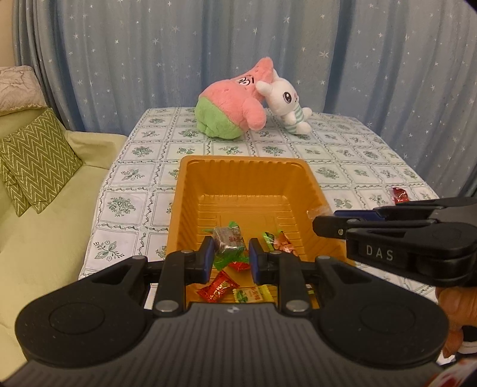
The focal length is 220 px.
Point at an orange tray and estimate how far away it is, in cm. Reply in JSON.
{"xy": [264, 194], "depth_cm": 39.0}
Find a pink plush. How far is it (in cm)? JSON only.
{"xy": [237, 98], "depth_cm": 46.4}
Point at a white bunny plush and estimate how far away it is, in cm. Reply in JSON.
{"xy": [280, 96], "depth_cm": 49.5}
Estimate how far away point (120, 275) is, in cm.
8.0
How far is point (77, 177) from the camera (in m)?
0.884
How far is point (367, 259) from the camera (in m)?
0.114
